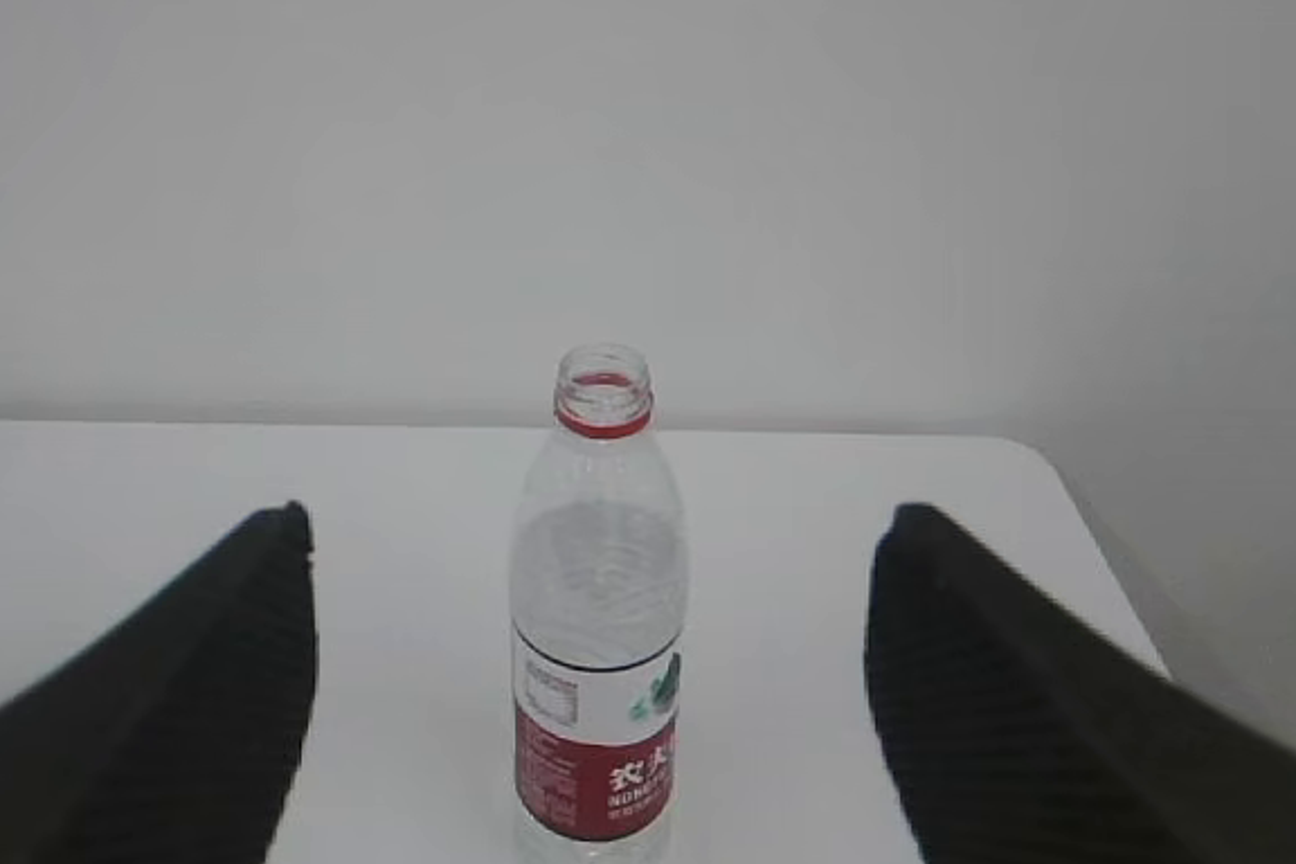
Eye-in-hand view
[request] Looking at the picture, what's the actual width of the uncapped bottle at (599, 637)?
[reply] The true width of the uncapped bottle at (599, 637) is 0.060 meters.
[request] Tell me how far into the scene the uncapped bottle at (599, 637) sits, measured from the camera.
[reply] The uncapped bottle at (599, 637) appears at a camera distance of 0.363 meters.
